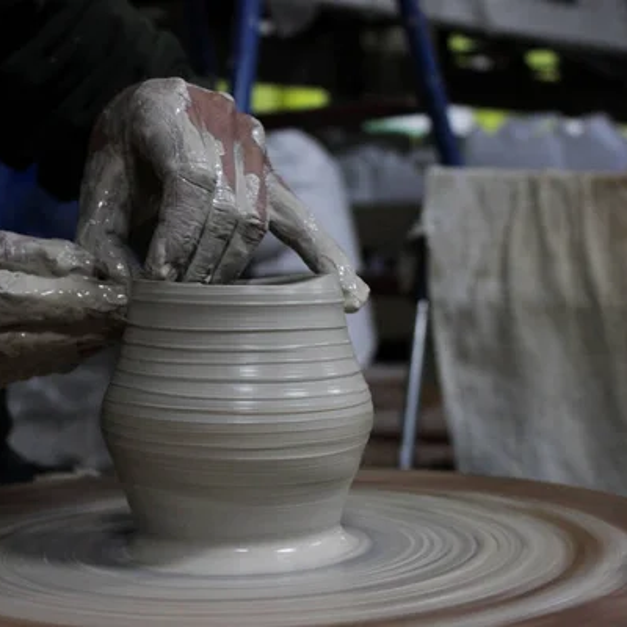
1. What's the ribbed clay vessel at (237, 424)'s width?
13.2 centimeters
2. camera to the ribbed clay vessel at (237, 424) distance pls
91.4 centimeters
